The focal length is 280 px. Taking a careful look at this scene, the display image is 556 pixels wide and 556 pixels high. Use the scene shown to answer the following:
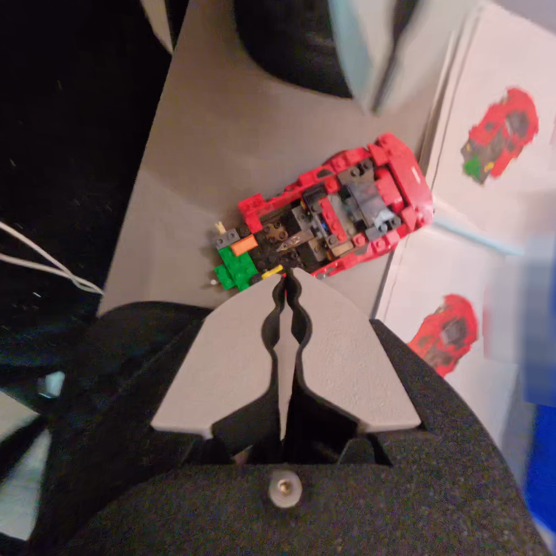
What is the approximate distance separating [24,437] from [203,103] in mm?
449

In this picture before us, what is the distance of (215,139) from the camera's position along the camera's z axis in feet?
0.650

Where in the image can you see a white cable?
(21,237)

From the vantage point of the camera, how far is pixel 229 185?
7.76 inches

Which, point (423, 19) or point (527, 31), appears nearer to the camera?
point (423, 19)

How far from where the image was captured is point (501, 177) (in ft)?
0.697

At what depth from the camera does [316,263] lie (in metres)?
0.190

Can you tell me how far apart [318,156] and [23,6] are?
0.174 meters

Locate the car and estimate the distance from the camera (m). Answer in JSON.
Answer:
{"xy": [335, 208], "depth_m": 0.185}

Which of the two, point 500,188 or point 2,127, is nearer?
point 2,127

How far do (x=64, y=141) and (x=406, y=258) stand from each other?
234 mm

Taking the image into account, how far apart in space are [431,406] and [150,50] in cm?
25.7

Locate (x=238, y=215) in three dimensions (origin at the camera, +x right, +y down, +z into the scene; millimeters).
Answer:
(-26, -42, 196)

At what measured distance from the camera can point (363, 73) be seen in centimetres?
11.1

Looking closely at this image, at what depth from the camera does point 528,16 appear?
23.3 centimetres

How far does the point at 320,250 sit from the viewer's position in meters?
0.189

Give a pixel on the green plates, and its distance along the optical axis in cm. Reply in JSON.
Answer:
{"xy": [236, 269], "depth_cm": 18.2}

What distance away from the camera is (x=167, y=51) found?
206mm

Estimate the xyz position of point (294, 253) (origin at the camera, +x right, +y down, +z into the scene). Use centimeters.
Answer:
(1.2, -1.6, 18.9)
